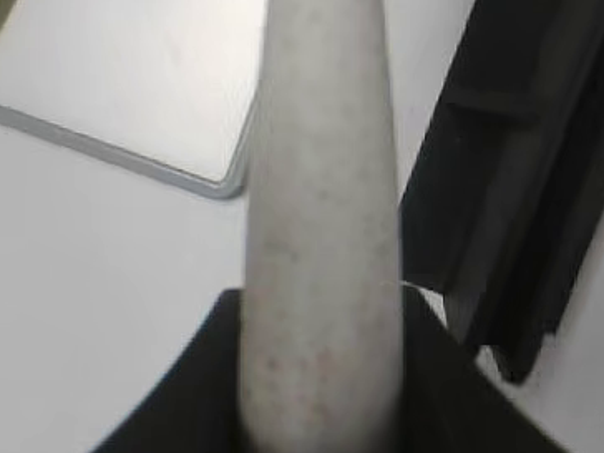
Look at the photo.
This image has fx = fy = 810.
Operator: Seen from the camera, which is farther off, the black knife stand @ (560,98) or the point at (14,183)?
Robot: The point at (14,183)
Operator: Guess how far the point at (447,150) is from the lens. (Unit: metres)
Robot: Approximately 0.330 metres
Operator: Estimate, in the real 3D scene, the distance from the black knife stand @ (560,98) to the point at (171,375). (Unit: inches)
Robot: Approximately 6.0 inches
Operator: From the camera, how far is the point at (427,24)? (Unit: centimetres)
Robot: Approximately 32.8 centimetres
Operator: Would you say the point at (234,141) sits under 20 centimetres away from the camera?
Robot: No
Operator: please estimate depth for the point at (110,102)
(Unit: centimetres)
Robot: Approximately 34.8 centimetres
